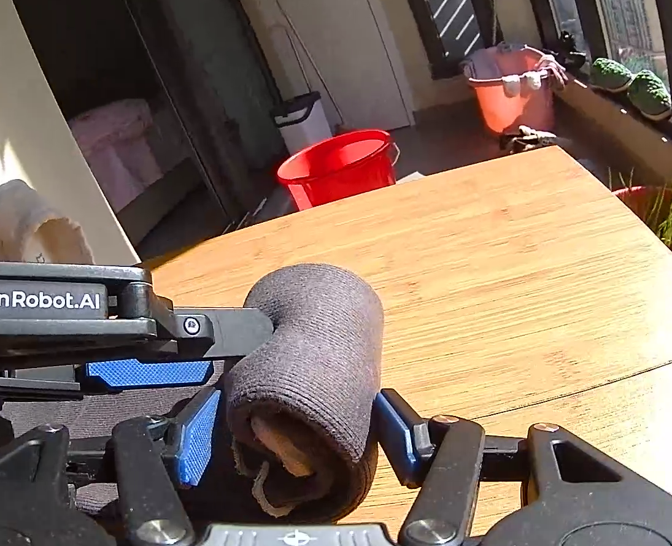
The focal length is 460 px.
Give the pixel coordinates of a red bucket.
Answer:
(342,167)

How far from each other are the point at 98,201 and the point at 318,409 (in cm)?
100.6

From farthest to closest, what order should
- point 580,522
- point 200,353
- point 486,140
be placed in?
point 486,140 → point 200,353 → point 580,522

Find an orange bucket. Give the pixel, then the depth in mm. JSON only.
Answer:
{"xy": [513, 94], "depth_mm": 1617}

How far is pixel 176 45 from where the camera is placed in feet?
4.783

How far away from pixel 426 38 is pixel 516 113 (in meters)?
0.749

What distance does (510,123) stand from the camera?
1.695 metres

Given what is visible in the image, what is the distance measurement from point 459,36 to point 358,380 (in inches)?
93.82

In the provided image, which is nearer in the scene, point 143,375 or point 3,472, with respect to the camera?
point 3,472

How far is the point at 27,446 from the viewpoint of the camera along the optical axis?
6.8 centimetres

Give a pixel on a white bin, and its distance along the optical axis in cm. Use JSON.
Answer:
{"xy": [302, 121], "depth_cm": 189.8}

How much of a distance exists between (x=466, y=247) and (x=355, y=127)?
2.175 meters

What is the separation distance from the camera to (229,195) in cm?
178.6

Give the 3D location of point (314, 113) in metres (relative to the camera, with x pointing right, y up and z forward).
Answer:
(-0.088, 0.715, 1.959)

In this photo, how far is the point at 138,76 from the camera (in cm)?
170.5

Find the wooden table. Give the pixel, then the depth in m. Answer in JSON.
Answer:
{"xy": [507, 253], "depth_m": 0.258}

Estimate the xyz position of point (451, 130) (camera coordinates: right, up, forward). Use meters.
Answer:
(0.553, 0.674, 2.041)

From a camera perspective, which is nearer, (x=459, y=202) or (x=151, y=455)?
(x=151, y=455)

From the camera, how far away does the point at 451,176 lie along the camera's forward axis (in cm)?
37.2

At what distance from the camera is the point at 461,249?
27.9cm

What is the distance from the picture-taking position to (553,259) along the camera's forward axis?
9.37 inches
